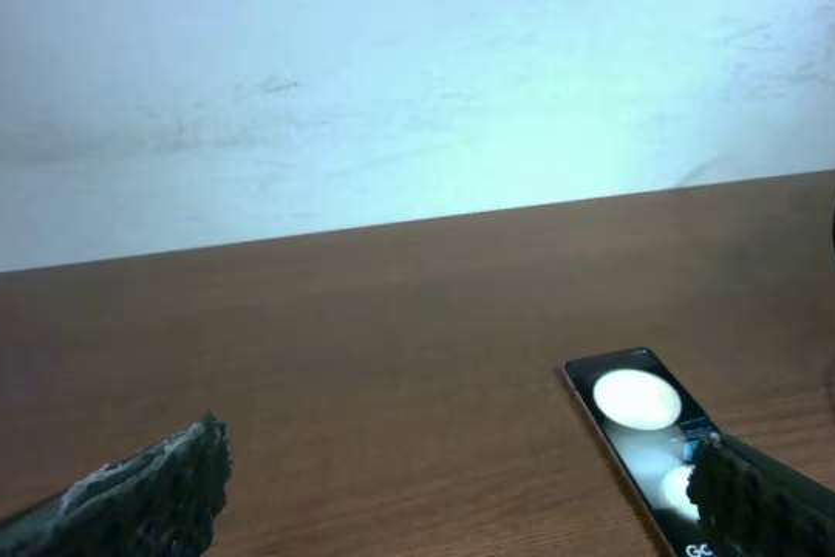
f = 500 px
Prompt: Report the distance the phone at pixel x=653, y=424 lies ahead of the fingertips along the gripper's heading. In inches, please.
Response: 6.8in

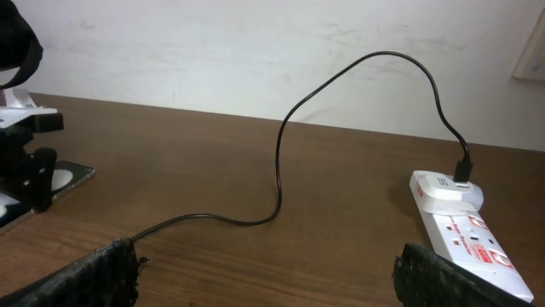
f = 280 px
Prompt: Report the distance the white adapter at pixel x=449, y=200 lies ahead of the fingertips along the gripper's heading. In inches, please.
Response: 7.9in

